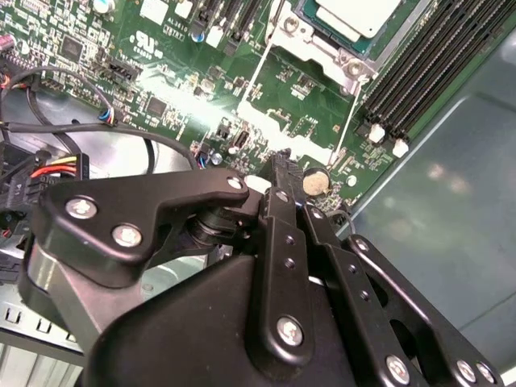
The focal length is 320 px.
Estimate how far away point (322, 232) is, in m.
0.12
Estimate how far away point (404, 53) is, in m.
0.19
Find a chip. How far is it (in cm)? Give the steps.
Position in the image: (70, 47)
Endpoints: (66, 58), (75, 41)
Span in the image = sqrt((75 - 66)^2 + (58 - 41)^2) = 19 px
Actual span: about 1.2 cm
Depth = focal length * actual span / span in the image = 320 * 1.2 / 19 = 20.2 cm
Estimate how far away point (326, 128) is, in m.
0.22
